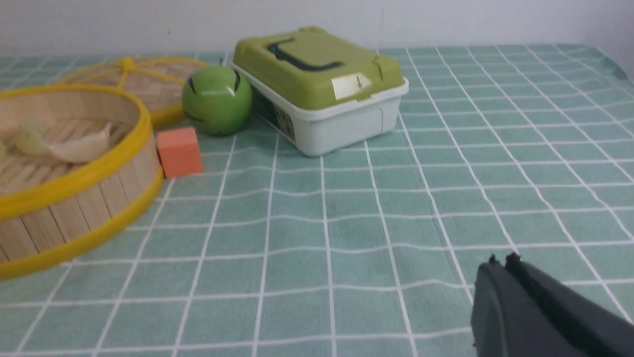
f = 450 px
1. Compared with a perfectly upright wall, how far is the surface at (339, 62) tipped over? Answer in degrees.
90
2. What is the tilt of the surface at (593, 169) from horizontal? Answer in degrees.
0
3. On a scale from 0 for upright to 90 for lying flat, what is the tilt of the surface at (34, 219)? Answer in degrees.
4
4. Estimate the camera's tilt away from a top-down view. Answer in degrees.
56
